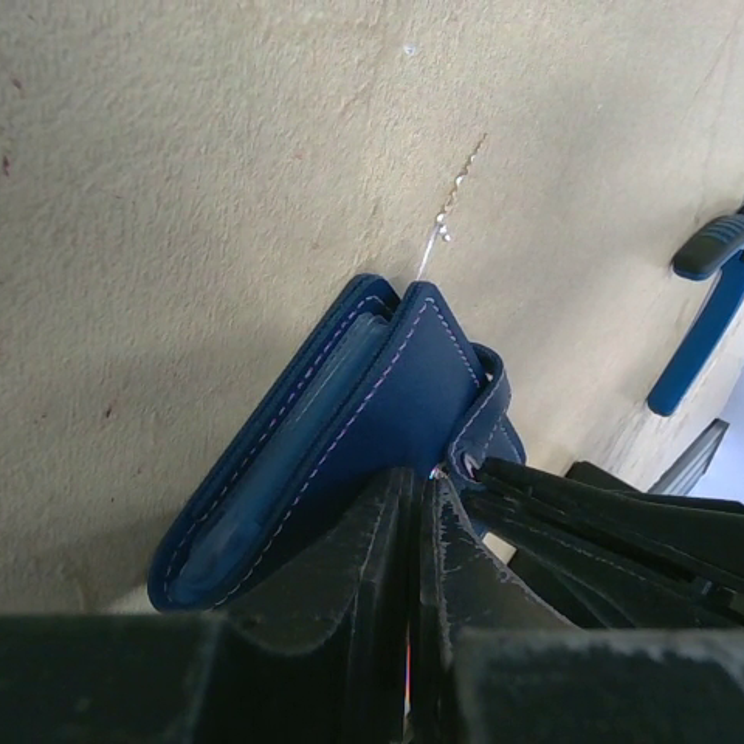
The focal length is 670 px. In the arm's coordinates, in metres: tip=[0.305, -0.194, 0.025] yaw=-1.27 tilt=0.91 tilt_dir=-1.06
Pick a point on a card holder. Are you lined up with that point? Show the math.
Card holder: pixel (391, 394)
Spot straight below the gripper: (349, 444)
Gap right in the picture ≈ 0.000 m
Gap up in the picture ≈ 0.023 m
Picture right, in the arm's axes = (cos(yaw), sin(yaw)) = (cos(-1.27), sin(-1.27)) = (0.296, -0.955)
Picture up, in the arm's axes = (-sin(yaw), cos(yaw)) = (0.955, 0.296)
Move = gap right * picture right + gap up * picture up = 0.000 * (0.296, -0.955) + 0.023 * (0.955, 0.296) = (0.022, 0.007) m
Target = tip + move = (0.305, -0.194) + (0.022, 0.007) = (0.327, -0.187) m
Length of the move = sqrt(0.022^2 + 0.007^2) = 0.023 m
Lined up (within 0.02 m)? 0.023 >= 0.02, so no
